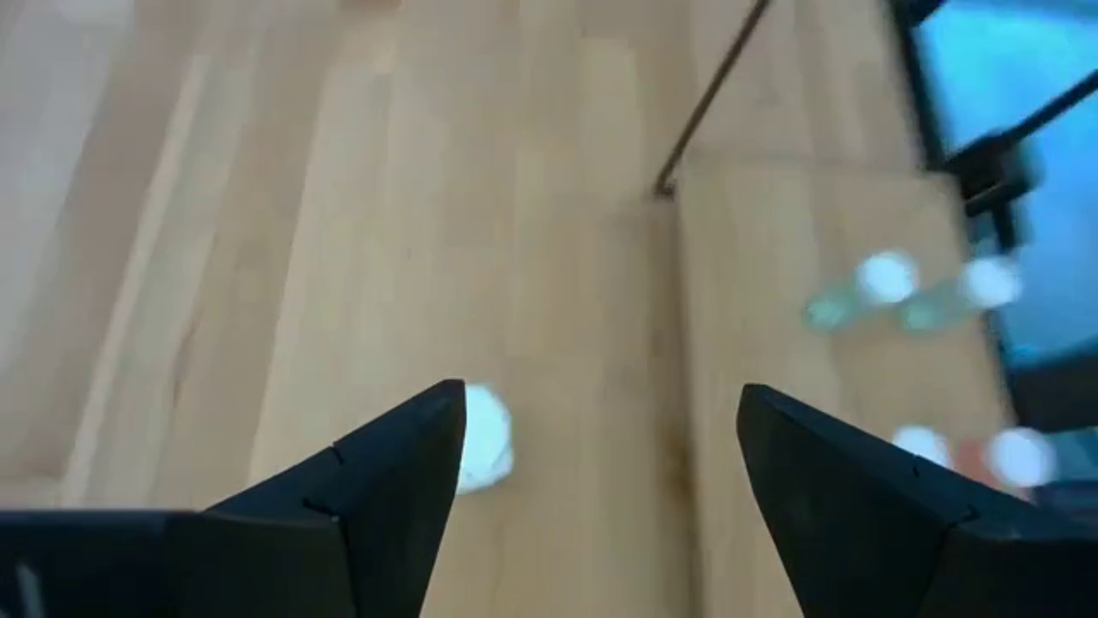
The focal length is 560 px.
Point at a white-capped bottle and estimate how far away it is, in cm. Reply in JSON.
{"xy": [882, 284], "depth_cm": 27.8}
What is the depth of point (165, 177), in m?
0.359
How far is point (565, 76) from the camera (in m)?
0.428
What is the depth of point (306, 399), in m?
0.327
